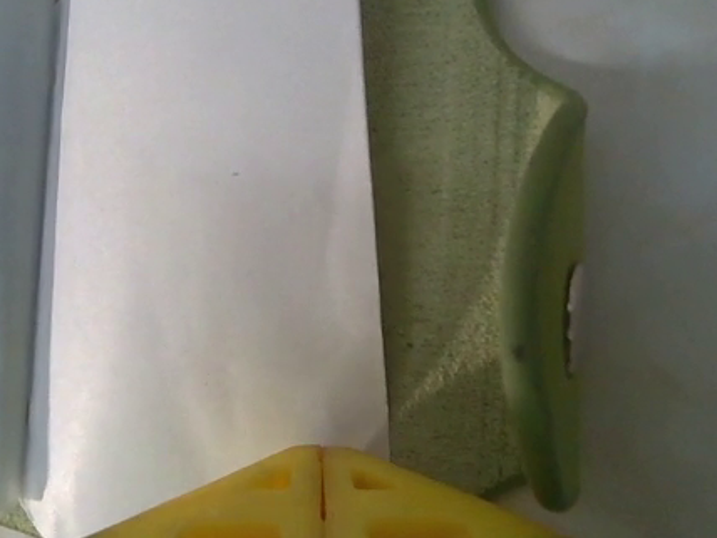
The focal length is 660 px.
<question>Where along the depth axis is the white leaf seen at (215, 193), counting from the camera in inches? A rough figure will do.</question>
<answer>4 inches</answer>
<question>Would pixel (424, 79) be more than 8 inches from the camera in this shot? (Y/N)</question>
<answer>N</answer>
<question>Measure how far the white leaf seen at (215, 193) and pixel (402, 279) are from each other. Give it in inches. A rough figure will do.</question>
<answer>1 inch</answer>
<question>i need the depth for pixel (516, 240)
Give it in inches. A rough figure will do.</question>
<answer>3 inches</answer>
